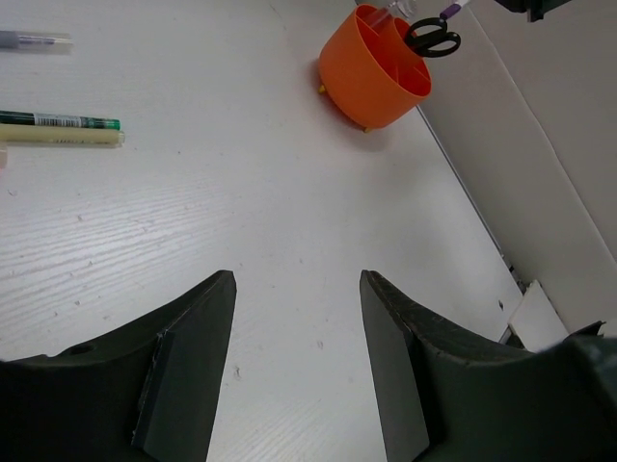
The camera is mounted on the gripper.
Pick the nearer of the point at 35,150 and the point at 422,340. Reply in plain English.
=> The closer one is the point at 422,340.
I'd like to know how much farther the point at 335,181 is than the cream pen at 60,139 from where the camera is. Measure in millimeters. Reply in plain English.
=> The point at 335,181 is farther by 190 millimetres.
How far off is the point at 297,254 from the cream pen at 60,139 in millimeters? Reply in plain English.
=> ~219 millimetres
